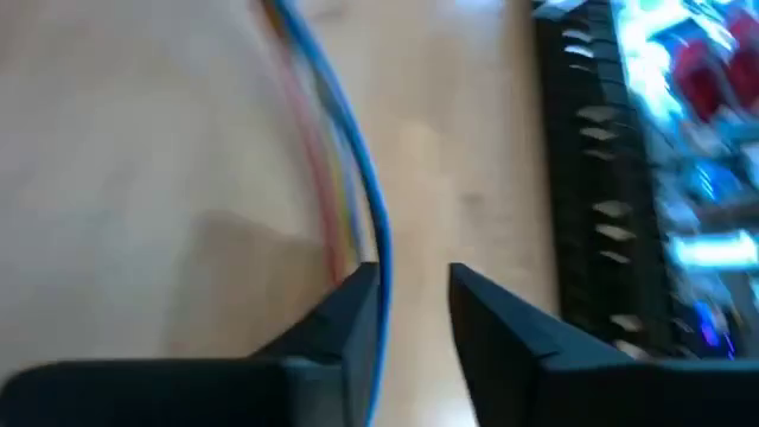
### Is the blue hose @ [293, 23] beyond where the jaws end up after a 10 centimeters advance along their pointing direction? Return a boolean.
False

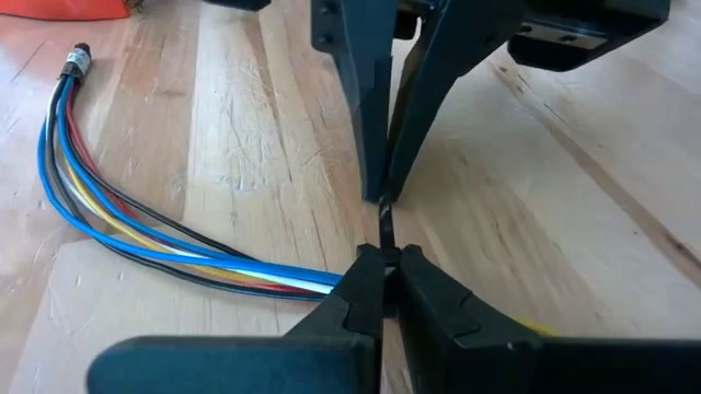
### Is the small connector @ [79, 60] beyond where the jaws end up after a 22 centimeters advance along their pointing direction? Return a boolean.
False

